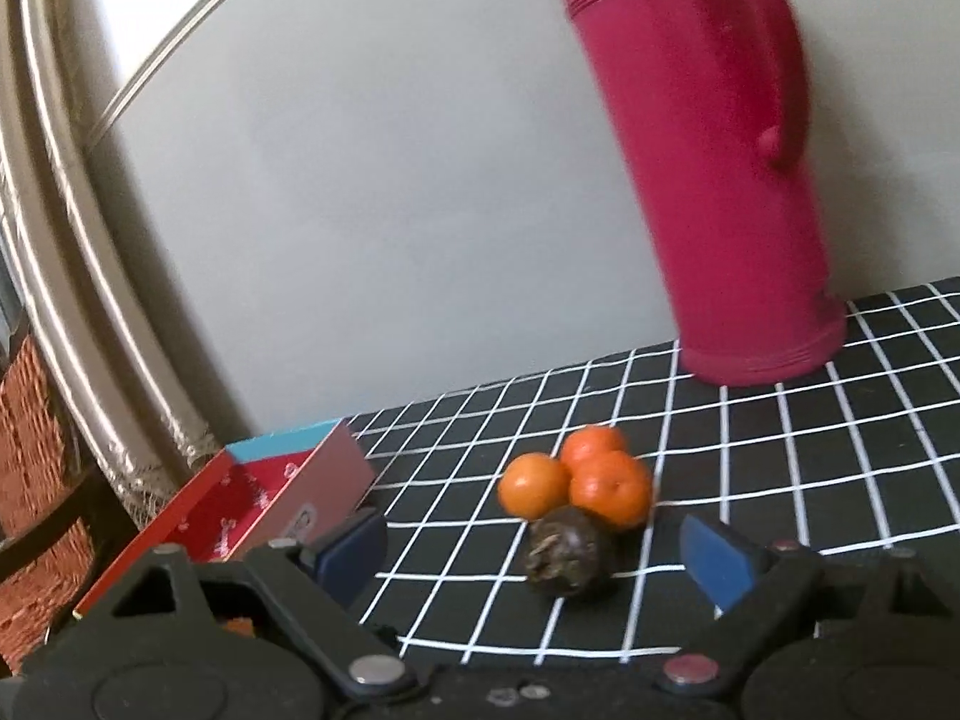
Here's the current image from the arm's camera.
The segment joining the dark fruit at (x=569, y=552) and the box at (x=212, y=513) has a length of 374 millimetres.
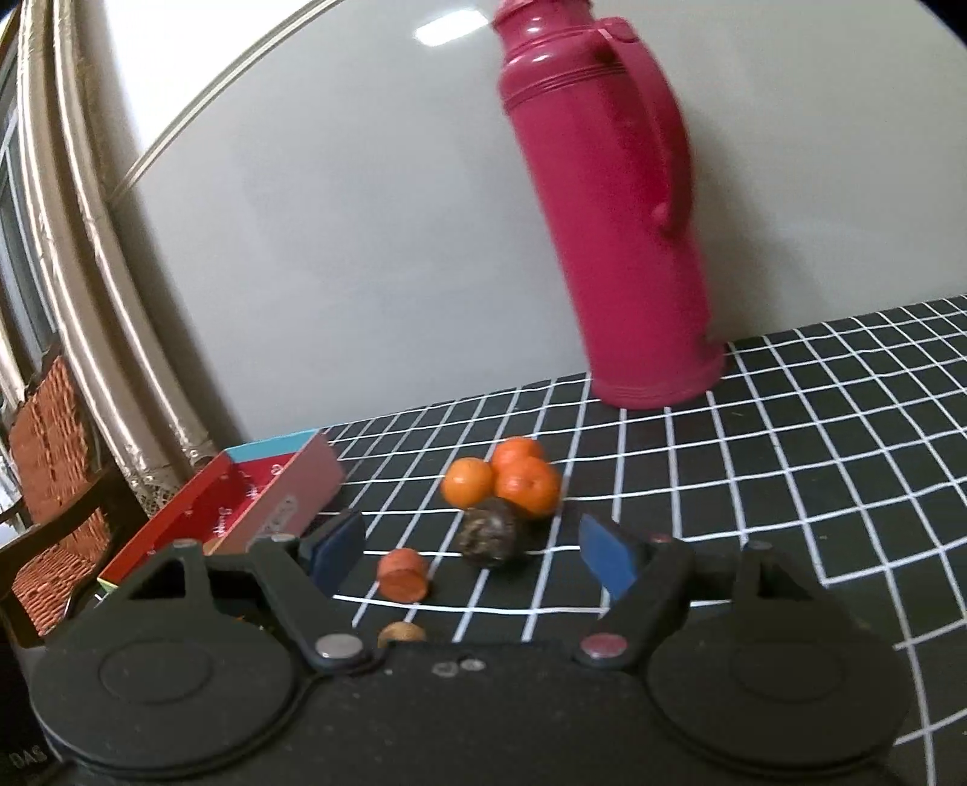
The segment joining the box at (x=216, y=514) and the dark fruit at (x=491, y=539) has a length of 371 millimetres.
